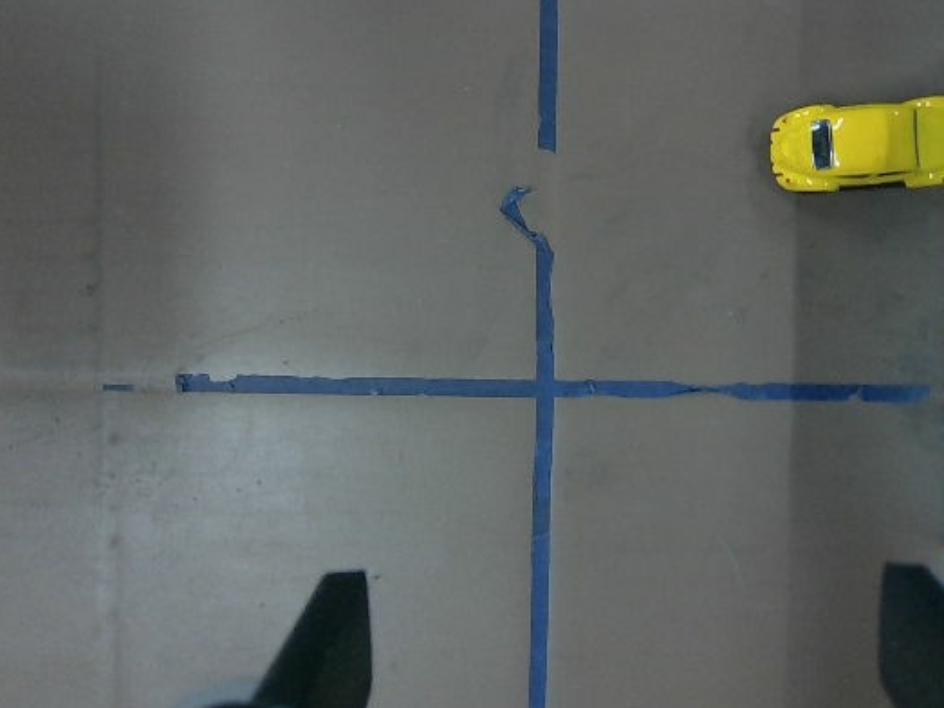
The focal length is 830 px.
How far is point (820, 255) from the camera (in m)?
0.477
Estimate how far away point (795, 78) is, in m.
0.474
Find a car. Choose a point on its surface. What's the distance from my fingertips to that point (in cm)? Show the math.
Where the fingertips would meet: pixel (621, 592), depth ≈ 16.0 cm
Car: pixel (908, 143), depth ≈ 44.1 cm
Ahead = object depth - fingertip depth = 44.1 - 16.0 = 28.1 cm
Right of the fingertips ≈ 17.1 cm
Down from the fingertips ≈ -13.1 cm
Total distance = √(ahead² + right² + down²) = √(28.1² + 17.1² + (-13.1)²) = 35.4 cm
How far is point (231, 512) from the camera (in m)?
0.480
